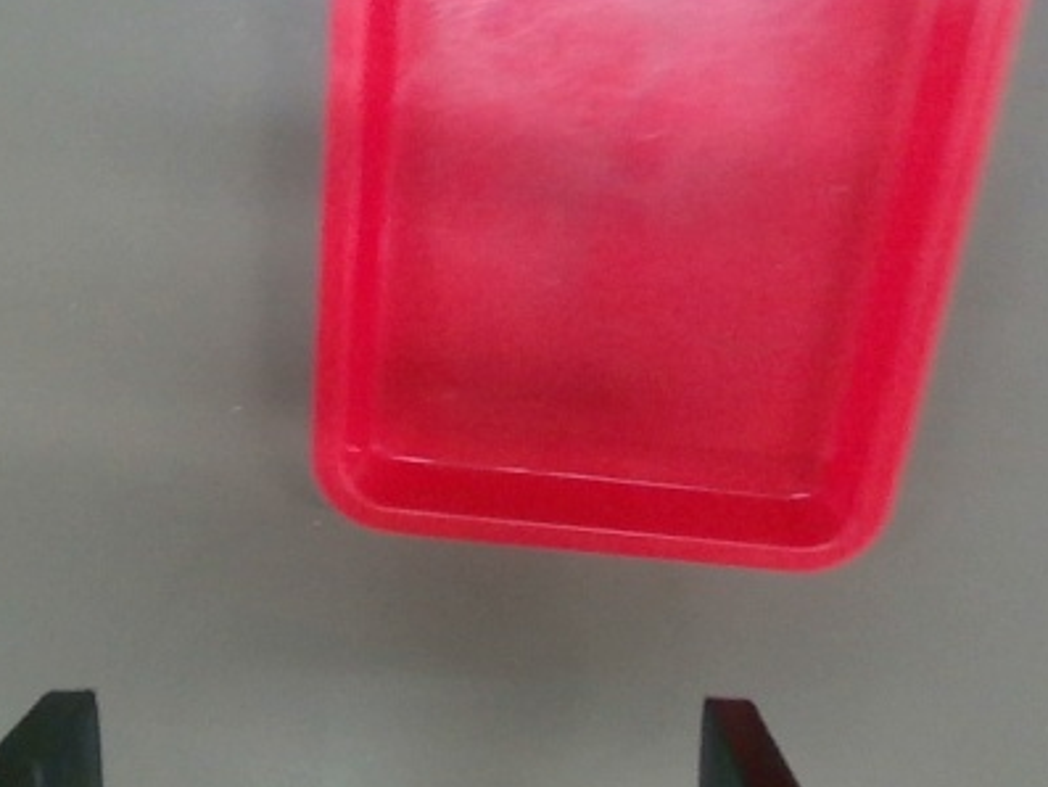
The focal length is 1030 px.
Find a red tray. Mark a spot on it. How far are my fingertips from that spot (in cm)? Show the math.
Where the fingertips would meet: at (412, 722), depth ≈ 16.4 cm
Red tray: at (679, 1), depth ≈ 41.9 cm
Ahead = object depth − fingertip depth = 41.9 − 16.4 = 25.5 cm
Right of the fingertips ≈ 9.3 cm
Down from the fingertips ≈ -20.3 cm
Straight-line distance = √(ahead² + right² + down²) = √(25.5² + 9.3² + (-20.3)²) = 33.9 cm
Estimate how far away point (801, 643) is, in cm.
52.3
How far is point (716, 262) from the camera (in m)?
0.46
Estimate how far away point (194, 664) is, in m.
0.54
